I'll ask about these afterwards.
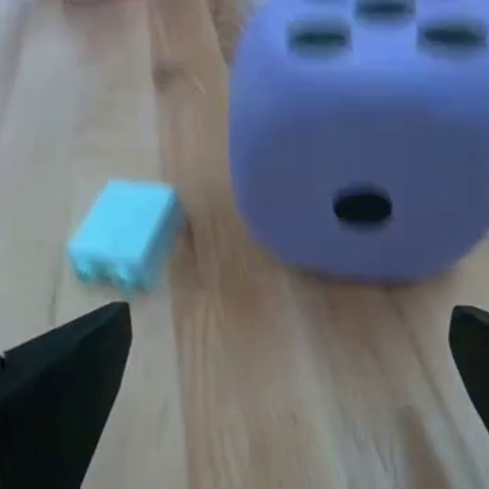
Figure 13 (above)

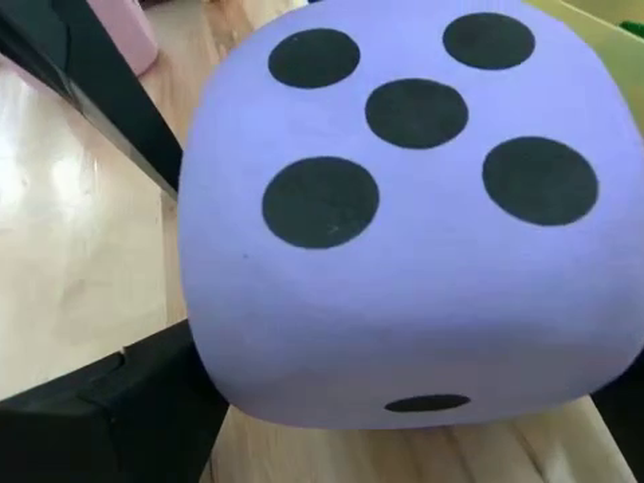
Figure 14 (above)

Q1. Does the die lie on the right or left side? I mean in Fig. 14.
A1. right

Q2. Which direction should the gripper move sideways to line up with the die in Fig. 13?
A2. right

